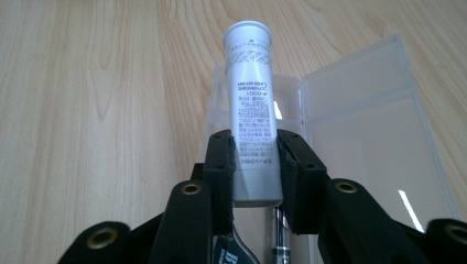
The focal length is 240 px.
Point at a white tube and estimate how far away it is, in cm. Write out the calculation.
Position in the image: (247, 37)
Edges: (246, 21), (258, 206)
Size in the image = √((258 − 246)² + (206 − 21)²) = 185 px
Physical size ≈ 7.3 cm
Distance = focal length × physical size ÷ size in the image = 240 × 7.3 ÷ 185 = 9.5 cm
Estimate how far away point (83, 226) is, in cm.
14.9
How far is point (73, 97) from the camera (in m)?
0.187
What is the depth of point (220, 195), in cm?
7.5
